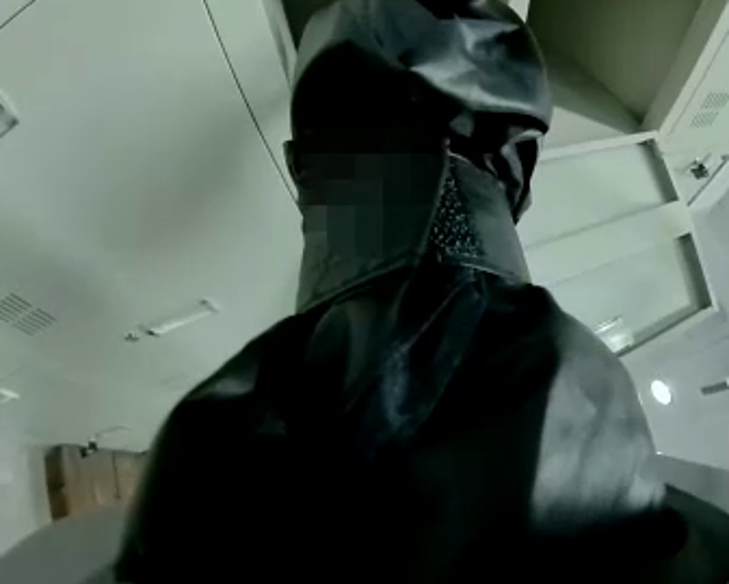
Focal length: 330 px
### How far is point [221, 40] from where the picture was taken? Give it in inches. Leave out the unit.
6.5

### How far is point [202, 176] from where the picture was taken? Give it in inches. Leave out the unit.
9.5

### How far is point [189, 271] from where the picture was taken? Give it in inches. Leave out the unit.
12.9

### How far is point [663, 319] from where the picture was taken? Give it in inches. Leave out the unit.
11.1

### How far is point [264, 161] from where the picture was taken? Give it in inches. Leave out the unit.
9.7

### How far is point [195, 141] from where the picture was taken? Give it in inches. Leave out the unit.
8.6

